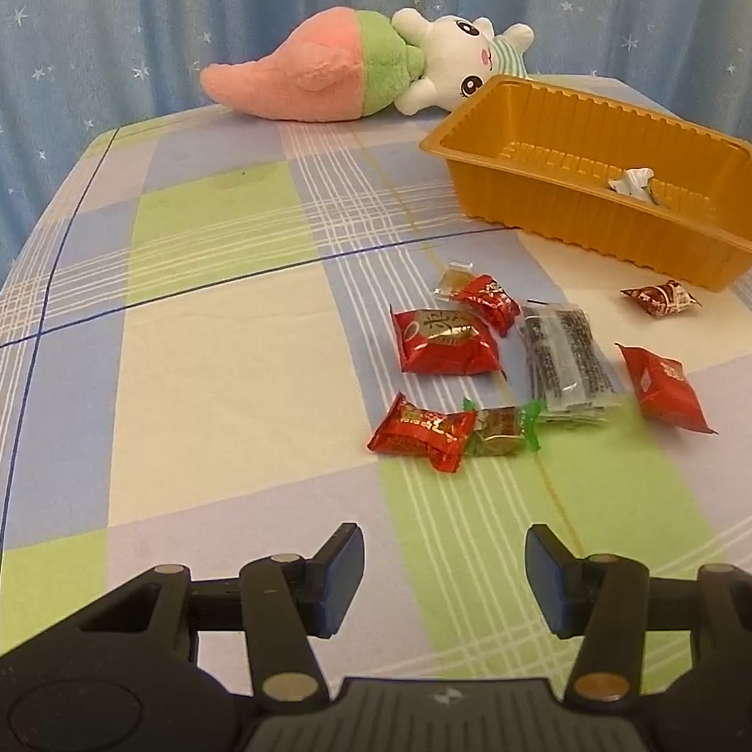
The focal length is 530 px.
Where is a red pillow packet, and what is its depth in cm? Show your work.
Location: (407, 432)
Edge pixels: (382, 419), (466, 444)
Span in the image = √((466 − 382)² + (444 − 419)²) = 88 px
Physical span ≈ 4.3 cm
Distance = focal length × physical span / span in the image = 530 × 4.3 / 88 = 25.9 cm
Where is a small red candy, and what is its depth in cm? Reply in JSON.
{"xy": [664, 393], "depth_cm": 26.3}
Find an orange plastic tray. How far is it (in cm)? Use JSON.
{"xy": [541, 136], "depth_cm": 48.2}
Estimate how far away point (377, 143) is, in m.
0.493
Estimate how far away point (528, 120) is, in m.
0.475
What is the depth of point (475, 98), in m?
0.415
